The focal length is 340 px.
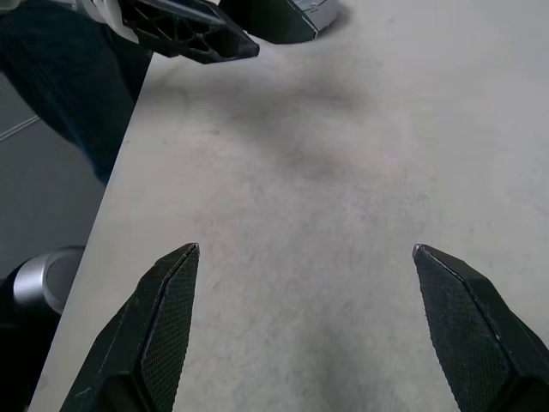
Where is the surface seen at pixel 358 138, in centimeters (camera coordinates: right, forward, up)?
(7.0, 27.0, 5.3)

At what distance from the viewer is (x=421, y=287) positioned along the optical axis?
100 millimetres

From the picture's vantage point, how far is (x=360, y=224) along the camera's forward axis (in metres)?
0.221

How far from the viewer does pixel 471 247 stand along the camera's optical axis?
0.194 metres

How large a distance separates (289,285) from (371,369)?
0.062 metres

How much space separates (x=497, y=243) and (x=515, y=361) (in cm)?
15.8

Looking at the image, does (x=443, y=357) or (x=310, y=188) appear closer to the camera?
(x=443, y=357)

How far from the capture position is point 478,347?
70 millimetres

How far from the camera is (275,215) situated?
0.778ft

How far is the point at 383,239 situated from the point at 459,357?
0.451 feet

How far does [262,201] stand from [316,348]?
109 millimetres

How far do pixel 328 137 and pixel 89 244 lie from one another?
7.78 inches

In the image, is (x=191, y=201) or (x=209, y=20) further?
(x=191, y=201)

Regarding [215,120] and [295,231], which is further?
[215,120]

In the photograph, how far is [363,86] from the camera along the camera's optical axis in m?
0.312

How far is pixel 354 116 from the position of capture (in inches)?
11.33

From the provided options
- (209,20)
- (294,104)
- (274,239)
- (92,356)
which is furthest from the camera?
(294,104)

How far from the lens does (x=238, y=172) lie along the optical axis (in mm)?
268

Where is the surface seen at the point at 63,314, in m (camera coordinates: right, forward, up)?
(-0.126, 0.206, -0.067)

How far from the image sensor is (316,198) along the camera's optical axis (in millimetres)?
241

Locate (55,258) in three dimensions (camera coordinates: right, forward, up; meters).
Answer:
(-0.236, 0.372, -0.059)

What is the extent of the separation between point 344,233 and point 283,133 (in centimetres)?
11.0

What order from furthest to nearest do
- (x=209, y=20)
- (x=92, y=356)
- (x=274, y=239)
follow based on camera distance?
(x=274, y=239) → (x=209, y=20) → (x=92, y=356)
